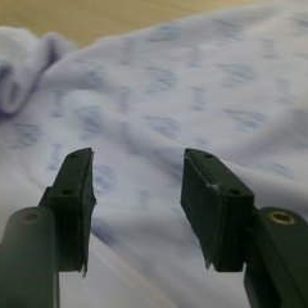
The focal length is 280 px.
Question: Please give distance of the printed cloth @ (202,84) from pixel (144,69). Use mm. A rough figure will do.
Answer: Around 56 mm.

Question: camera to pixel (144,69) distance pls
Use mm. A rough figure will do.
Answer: Around 259 mm.

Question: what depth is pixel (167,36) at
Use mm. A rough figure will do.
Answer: Around 284 mm.

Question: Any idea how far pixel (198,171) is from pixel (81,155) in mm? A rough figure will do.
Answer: Around 40 mm.

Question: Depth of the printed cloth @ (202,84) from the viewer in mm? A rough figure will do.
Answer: Around 237 mm.

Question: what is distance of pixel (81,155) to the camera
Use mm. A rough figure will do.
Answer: Around 96 mm.

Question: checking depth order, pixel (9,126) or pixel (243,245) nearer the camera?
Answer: Pixel (243,245).

